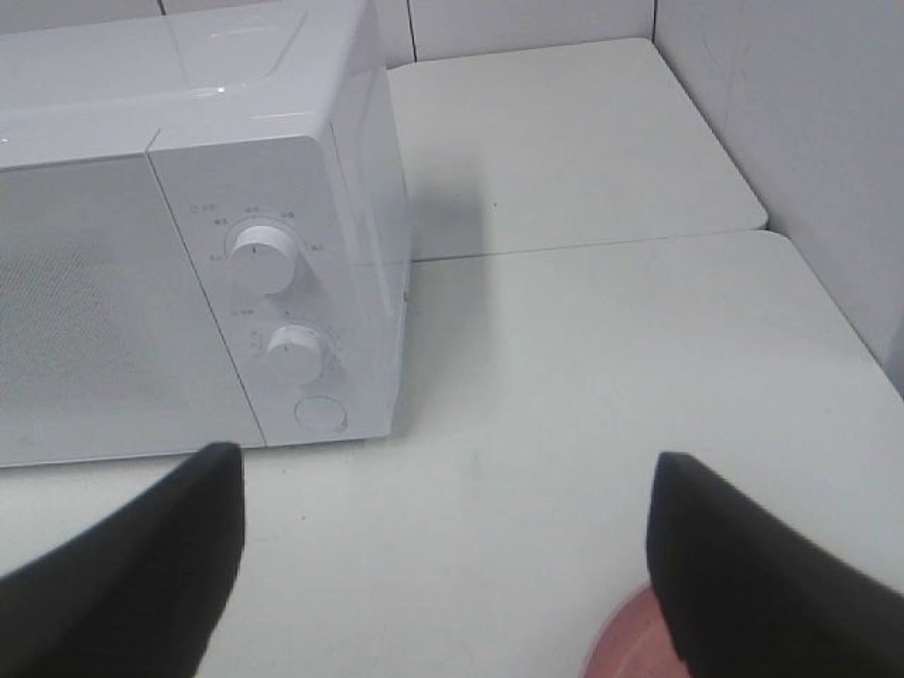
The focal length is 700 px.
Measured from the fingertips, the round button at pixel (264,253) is 11.5 inches away.
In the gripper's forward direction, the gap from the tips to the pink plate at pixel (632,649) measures 7.7 inches.
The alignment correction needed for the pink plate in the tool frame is 4.0 inches to the right and 9.3 inches down.
